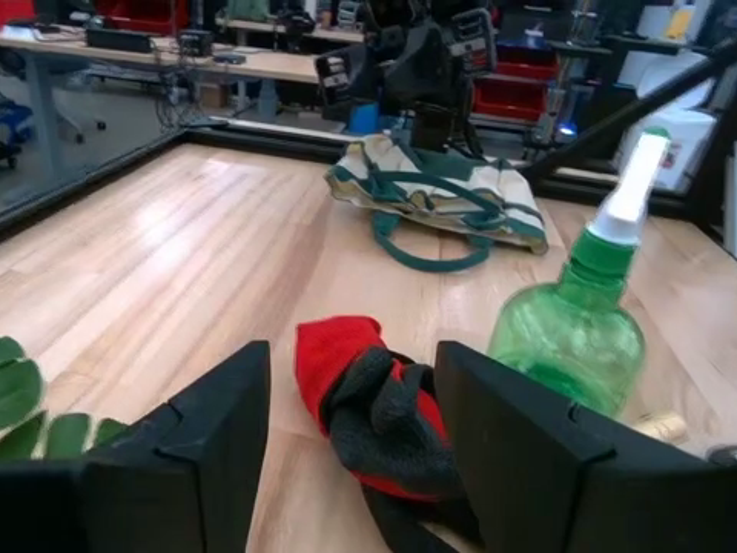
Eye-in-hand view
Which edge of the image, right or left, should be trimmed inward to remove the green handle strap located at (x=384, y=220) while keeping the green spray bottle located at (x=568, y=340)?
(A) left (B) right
(A)

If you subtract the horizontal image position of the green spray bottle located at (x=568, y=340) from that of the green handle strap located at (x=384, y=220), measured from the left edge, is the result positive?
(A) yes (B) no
(B)

